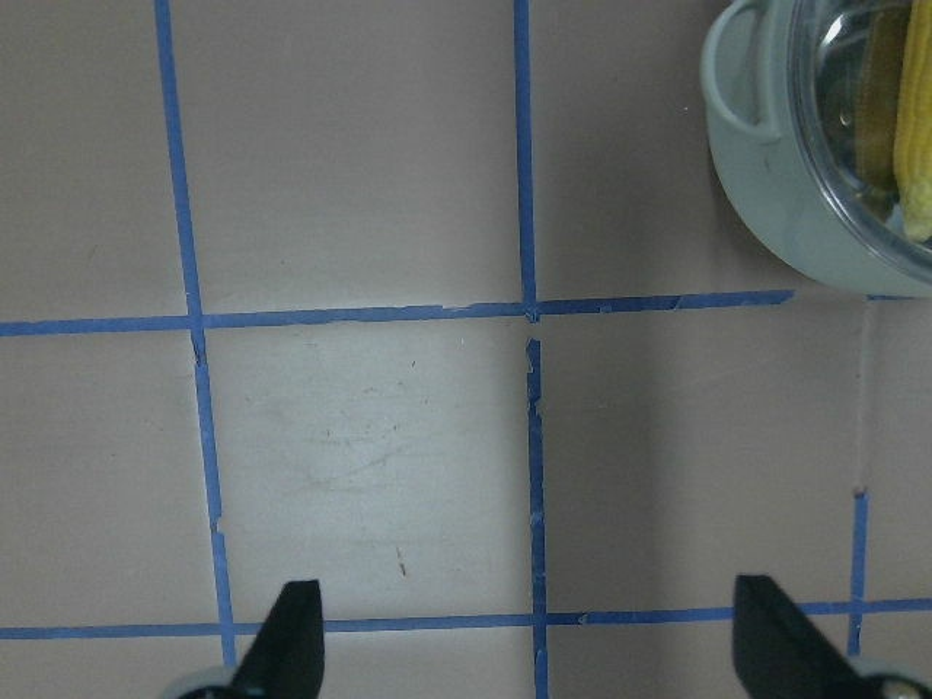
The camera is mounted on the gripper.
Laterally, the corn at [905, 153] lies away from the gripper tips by 0.236 meters to the right.
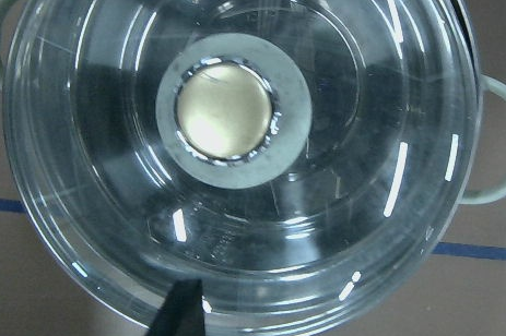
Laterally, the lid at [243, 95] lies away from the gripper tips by 0.042 meters to the left.
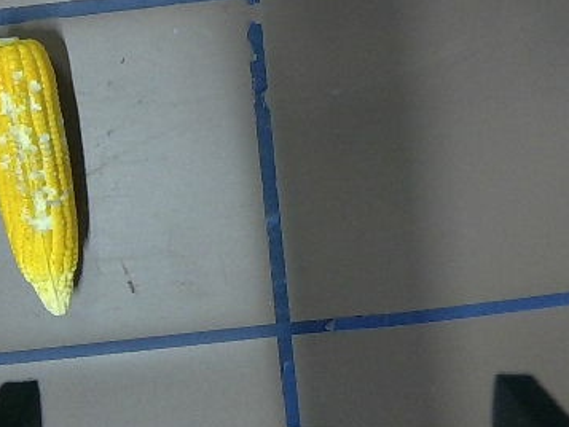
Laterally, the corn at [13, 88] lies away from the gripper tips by 0.125 meters to the left.
